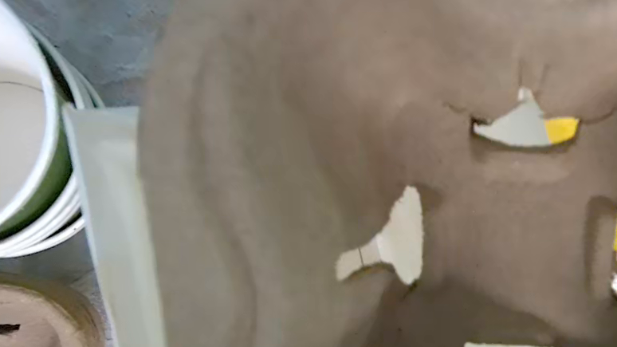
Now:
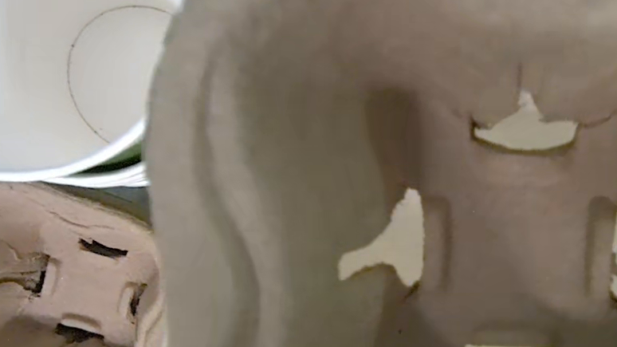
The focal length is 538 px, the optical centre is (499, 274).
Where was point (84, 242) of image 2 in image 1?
out of view
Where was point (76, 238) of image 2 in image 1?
out of view
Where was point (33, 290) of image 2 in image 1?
out of view
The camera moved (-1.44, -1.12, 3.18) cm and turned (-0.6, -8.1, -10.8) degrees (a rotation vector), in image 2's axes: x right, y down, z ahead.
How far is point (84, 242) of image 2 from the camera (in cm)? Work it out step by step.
In image 1: out of view, so can't triangulate
Depth by eye ~ 28.5 cm
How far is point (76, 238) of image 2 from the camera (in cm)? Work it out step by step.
In image 1: out of view, so can't triangulate
Depth by eye ~ 28.1 cm
